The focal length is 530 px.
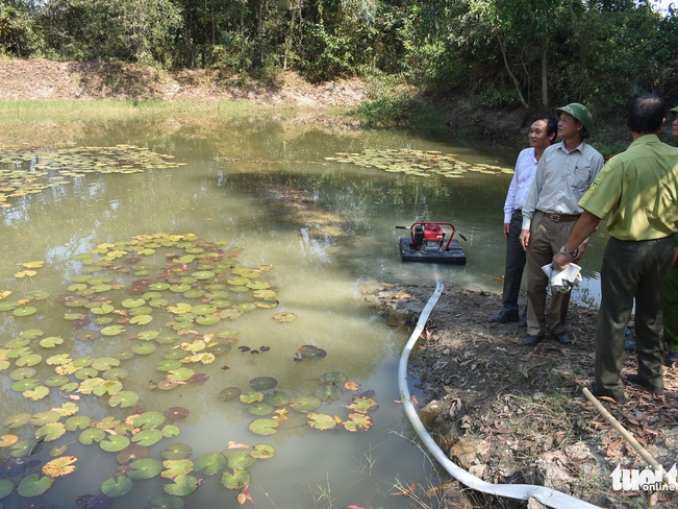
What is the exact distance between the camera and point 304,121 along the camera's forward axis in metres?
17.3

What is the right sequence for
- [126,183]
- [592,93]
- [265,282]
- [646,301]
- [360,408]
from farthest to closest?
[592,93], [126,183], [265,282], [360,408], [646,301]

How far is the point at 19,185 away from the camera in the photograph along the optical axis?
7.71 m

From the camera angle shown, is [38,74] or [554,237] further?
[38,74]

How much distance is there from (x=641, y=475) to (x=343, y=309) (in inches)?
100

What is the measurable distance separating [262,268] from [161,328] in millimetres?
1369

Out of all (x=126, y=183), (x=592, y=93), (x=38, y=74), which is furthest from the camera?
(x=38, y=74)

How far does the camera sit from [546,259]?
327 cm

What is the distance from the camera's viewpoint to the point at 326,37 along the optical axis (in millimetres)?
21847

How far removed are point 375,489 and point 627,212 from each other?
1.71 metres

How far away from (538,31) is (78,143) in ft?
35.6

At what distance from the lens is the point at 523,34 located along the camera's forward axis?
1308 cm

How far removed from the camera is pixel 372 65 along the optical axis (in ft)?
73.3

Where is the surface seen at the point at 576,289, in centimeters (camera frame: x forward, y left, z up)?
(477, -215, -32)

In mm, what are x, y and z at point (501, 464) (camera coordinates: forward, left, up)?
(2453, -756, -976)

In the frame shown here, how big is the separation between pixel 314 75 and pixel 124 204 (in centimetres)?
1711

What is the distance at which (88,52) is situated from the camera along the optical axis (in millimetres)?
21379

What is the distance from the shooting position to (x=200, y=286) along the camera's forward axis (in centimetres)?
460

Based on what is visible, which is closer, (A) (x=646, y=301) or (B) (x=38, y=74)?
(A) (x=646, y=301)

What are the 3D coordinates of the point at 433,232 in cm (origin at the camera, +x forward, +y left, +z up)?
(538, -97, 23)

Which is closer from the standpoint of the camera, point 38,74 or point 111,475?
point 111,475

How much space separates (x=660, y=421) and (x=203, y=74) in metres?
22.0

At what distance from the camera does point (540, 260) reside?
3.27 metres
